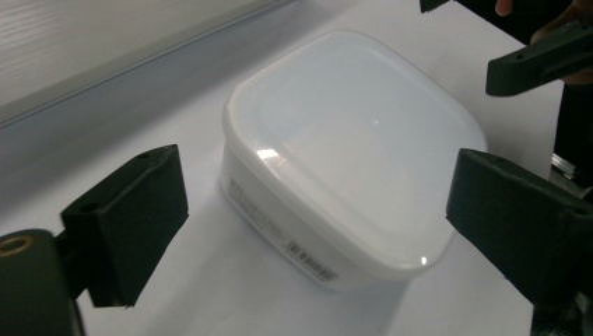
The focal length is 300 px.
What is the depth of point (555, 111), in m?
0.359
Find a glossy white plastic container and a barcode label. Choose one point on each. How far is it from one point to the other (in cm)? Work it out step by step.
Glossy white plastic container: pixel (347, 130), depth ~ 14.5 cm
Barcode label: pixel (279, 237), depth ~ 15.5 cm
Offset in the image plane ~ 6.2 cm
Depth offset = 15.5 - 14.5 = 1.0 cm
Straight-line distance = sqrt(offset in the image plane**2 + depth offset**2) = sqrt(6.2**2 + 1.0**2) = 6.3 cm
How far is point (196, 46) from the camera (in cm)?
23.1
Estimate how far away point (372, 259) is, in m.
0.116
